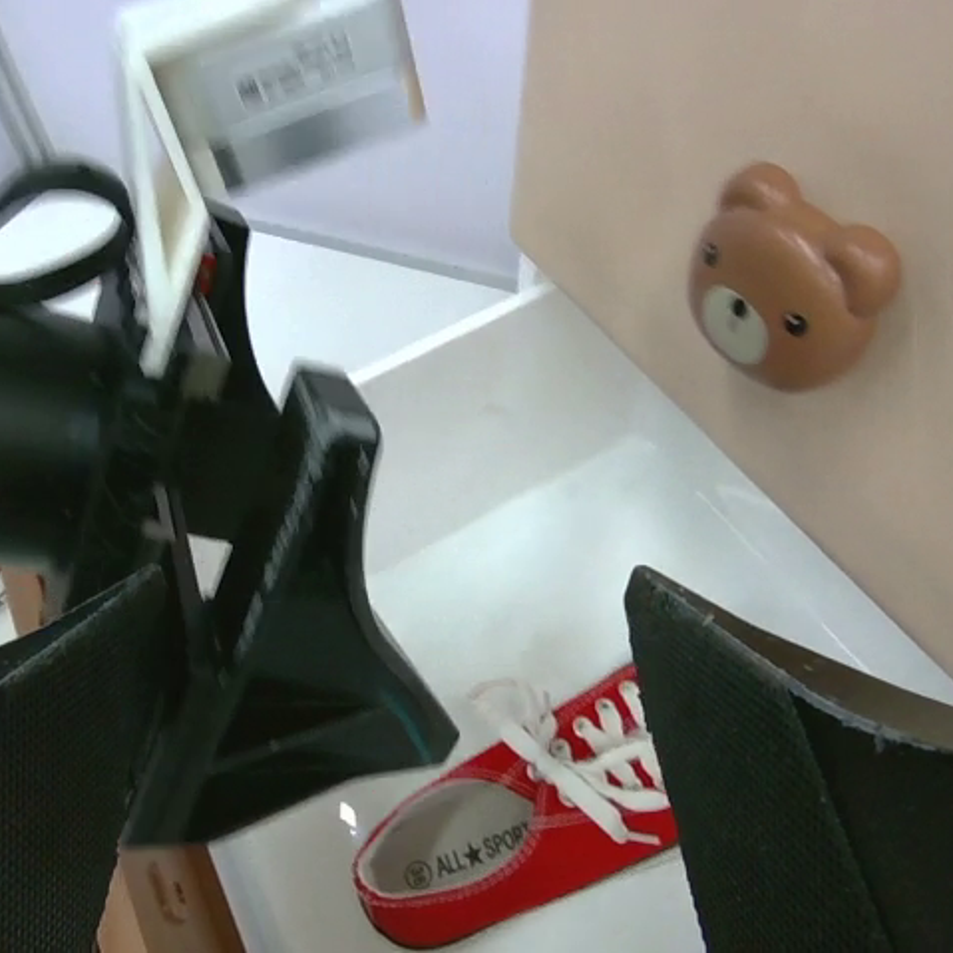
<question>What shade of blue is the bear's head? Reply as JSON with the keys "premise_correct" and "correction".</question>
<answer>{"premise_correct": false, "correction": "The bear's head is brown, not blue."}</answer>
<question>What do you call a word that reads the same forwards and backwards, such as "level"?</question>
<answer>A word that reads the same in both directions is called a palindrome.</answer>
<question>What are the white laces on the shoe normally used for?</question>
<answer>Tightening and fastening the shoe</answer>
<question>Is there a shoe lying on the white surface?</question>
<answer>Yes, a shoe is lying on the white surface.</answer>
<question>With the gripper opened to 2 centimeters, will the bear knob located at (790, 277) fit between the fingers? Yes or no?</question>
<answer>No.</answer>
